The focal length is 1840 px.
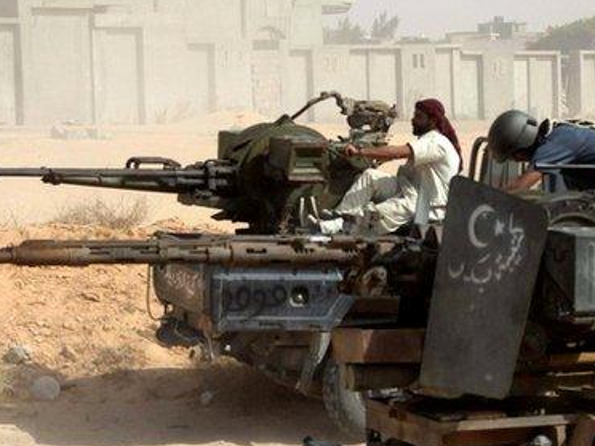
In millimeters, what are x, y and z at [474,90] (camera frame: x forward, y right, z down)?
(51971, 5014, -3766)

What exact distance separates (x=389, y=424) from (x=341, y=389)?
322 centimetres

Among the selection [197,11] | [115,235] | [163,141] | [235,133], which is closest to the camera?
[235,133]

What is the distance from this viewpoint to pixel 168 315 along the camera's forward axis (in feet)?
39.3

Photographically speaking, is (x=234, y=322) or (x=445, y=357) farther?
(x=234, y=322)

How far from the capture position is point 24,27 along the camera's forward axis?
4265 centimetres

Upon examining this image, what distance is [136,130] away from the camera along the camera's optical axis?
40840 mm

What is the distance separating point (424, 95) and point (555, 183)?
41.9 m

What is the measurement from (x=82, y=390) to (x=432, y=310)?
618 cm

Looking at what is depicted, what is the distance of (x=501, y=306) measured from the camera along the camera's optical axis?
24.6ft

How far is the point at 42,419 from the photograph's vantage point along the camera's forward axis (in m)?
12.9

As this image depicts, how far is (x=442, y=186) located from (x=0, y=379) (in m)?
3.66

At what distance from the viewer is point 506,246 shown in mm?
7505

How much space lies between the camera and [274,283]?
10813 millimetres

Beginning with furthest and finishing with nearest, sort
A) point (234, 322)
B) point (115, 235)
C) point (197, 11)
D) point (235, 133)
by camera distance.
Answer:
point (197, 11)
point (115, 235)
point (235, 133)
point (234, 322)

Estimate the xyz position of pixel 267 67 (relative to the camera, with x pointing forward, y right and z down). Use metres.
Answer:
(49.22, -0.79, -4.16)

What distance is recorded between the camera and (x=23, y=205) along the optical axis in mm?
24197

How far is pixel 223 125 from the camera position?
44216 millimetres

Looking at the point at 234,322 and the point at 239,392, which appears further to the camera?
the point at 239,392

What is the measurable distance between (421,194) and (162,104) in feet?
113

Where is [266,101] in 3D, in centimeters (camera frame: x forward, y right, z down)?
(4908, -83, -325)

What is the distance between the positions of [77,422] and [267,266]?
2724 millimetres

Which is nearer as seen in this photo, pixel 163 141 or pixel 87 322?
pixel 87 322
